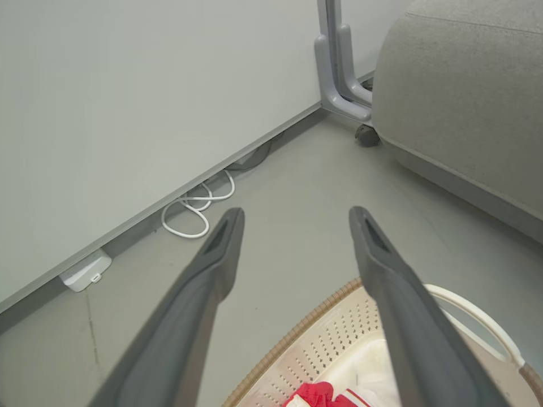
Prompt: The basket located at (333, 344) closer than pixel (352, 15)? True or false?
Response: True.

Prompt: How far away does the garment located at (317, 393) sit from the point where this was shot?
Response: Roughly 37.1 centimetres.

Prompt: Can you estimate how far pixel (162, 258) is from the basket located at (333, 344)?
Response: Roughly 42.2 centimetres.

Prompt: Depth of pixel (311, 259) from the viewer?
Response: Roughly 53.8 centimetres.

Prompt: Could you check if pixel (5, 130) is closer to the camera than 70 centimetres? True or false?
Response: True.

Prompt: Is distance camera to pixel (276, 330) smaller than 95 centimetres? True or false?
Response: True.

